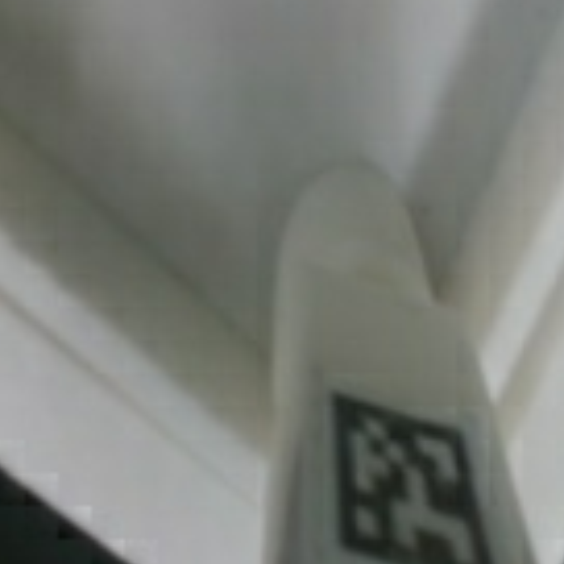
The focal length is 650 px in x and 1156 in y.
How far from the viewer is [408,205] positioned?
0.484ft

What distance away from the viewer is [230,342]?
0.15m

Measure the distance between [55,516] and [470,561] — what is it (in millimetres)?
127

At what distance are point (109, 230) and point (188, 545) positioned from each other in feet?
0.14

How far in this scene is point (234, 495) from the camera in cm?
13.5

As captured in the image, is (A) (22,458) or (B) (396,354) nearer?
(B) (396,354)

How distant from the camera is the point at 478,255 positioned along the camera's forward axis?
138 millimetres

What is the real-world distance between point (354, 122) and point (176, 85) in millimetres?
39

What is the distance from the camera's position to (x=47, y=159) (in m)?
0.14

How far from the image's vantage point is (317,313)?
0.10 meters

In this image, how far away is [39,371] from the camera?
129 mm

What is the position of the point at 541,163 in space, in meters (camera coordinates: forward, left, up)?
(0.126, -0.049, 0.013)

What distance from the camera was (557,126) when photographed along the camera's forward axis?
0.409ft

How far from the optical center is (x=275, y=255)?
0.15 metres

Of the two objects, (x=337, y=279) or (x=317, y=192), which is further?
(x=317, y=192)

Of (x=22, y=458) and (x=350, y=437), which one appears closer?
(x=350, y=437)

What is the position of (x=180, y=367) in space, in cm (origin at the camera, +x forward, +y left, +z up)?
(13.3, 2.1, -1.0)

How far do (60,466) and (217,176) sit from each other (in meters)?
0.05

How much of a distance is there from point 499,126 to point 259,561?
0.242 ft

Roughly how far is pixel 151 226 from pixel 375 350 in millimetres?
65

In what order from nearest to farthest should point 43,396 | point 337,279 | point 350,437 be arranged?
point 350,437, point 337,279, point 43,396

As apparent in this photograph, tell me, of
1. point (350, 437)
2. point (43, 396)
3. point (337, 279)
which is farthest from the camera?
point (43, 396)

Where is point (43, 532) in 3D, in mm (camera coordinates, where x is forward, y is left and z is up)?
(173, 64, -38)
